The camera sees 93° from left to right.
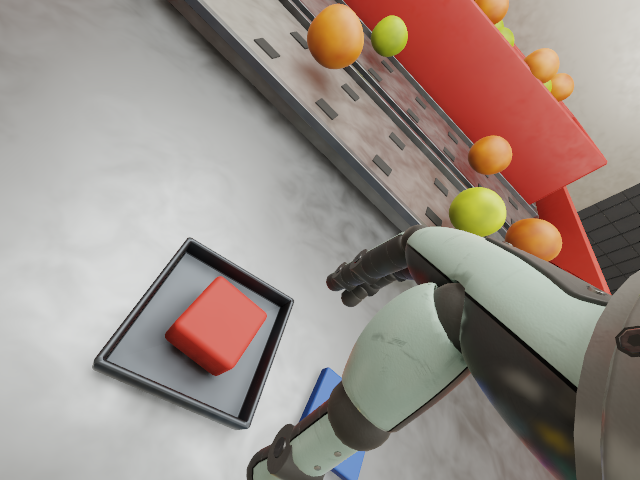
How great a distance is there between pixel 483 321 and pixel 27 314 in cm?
35.0

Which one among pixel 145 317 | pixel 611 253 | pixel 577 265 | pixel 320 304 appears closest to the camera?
pixel 145 317

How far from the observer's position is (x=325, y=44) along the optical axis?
2.061 ft

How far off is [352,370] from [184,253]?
1.071ft

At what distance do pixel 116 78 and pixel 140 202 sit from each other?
0.679 feet

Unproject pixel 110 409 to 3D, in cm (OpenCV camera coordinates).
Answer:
(-18.1, 14.6, 26.3)

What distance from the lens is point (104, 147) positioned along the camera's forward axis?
14.62 inches

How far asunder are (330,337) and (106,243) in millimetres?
296

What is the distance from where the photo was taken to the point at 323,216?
1.792 ft

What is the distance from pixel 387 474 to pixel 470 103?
3.820 ft

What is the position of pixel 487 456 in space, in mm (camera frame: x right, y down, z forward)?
(274, 354, 498)

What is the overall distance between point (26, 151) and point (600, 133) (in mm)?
3136

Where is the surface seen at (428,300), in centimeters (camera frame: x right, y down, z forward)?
(2.6, 1.5, 7.4)

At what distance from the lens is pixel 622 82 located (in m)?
2.047

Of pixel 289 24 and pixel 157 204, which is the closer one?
pixel 157 204

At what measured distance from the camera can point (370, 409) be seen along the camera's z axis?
0.076 meters

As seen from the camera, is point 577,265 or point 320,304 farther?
point 577,265

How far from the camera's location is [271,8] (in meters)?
0.751

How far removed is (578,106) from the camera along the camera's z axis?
7.243 ft

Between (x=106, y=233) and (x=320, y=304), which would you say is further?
(x=320, y=304)

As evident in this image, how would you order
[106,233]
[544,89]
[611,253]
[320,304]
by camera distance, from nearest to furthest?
[106,233], [320,304], [544,89], [611,253]

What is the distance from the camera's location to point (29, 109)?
34.2 cm

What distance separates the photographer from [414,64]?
1.103 meters
